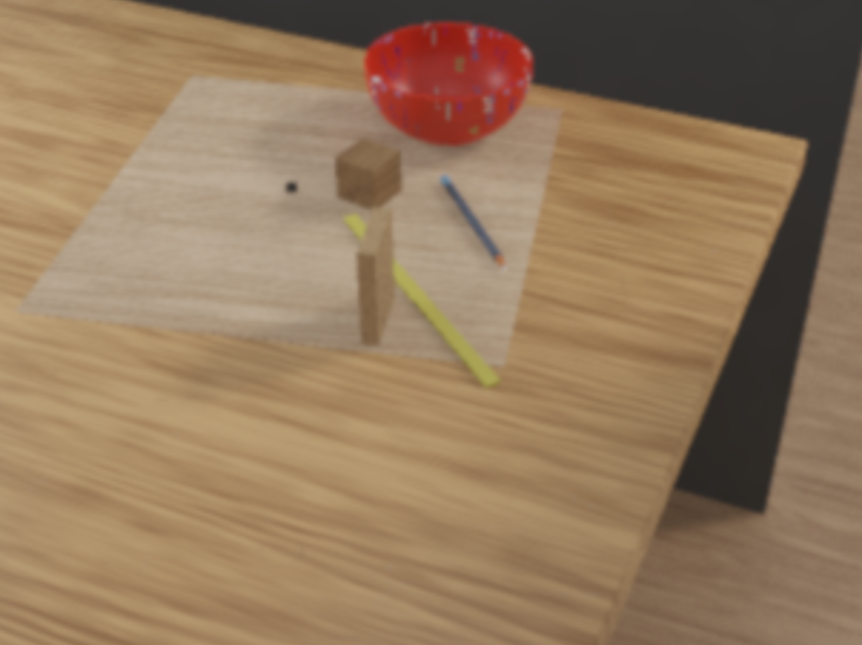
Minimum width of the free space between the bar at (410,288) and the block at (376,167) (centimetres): 1.4
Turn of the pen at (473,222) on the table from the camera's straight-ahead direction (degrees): 19
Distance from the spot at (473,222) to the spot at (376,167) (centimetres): 8.3
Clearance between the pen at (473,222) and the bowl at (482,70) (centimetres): 3.5
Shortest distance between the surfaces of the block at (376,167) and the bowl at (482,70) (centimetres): 4.1
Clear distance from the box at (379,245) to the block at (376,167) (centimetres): 10.7
